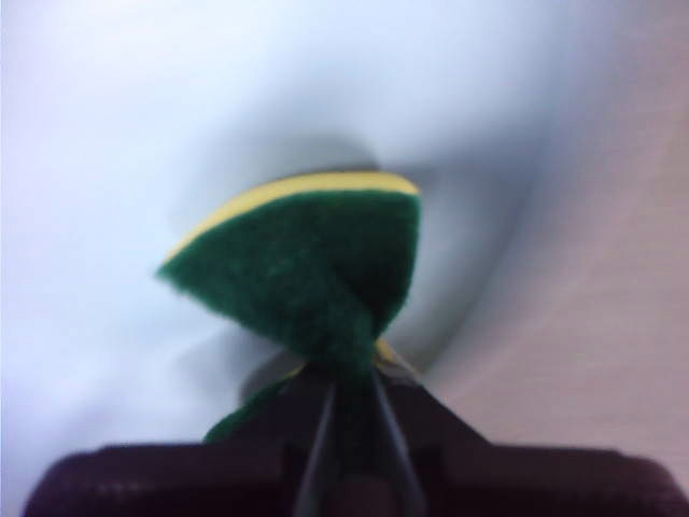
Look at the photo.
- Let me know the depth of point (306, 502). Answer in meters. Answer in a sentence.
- The distance between the lens and point (306, 502) is 0.074 meters.
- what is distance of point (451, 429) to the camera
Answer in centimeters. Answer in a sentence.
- From the lens, point (451, 429) is about 8.5 centimeters away.
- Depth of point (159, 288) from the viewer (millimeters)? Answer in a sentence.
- The estimated depth of point (159, 288) from the camera is 175 millimeters.
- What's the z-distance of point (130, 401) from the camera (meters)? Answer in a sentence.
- The depth of point (130, 401) is 0.178 meters.
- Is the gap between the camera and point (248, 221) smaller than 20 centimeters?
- Yes
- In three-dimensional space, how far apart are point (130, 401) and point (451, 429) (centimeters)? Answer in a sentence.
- Point (451, 429) lies at a distance from point (130, 401) of about 13.8 centimeters.
